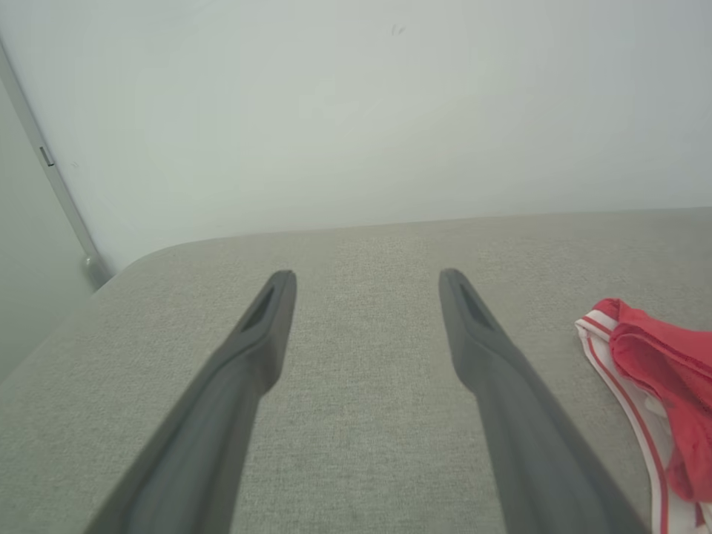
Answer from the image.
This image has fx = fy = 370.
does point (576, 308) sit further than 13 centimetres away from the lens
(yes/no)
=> yes
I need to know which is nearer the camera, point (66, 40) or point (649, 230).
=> point (649, 230)
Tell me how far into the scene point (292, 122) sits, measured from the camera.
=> ~63.6 centimetres
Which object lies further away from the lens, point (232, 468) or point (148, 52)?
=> point (148, 52)
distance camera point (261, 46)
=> ~57.9 centimetres
